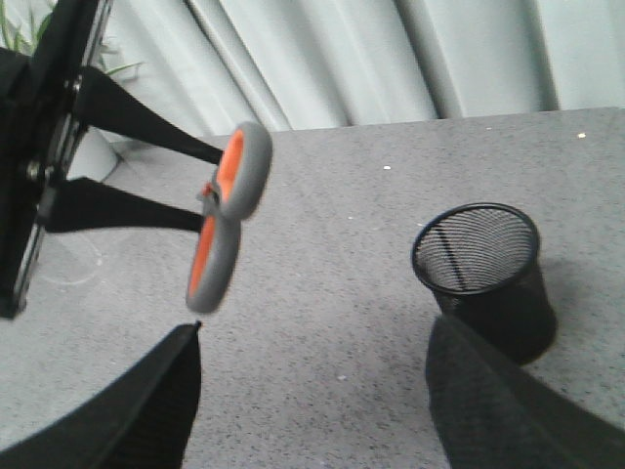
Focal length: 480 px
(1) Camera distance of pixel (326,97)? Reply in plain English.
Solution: Somewhere near 74.7 centimeters.
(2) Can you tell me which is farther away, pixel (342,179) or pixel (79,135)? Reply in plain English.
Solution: I think pixel (342,179).
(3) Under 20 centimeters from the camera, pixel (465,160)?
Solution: no
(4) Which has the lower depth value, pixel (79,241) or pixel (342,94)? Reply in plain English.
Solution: It's pixel (342,94).
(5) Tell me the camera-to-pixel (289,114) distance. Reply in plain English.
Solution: It's about 80.7 centimeters away.
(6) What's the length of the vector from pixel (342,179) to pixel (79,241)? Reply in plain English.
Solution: Around 53.6 centimeters.
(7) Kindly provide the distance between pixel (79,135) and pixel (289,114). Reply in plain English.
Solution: Straight line: 61.4 centimeters.
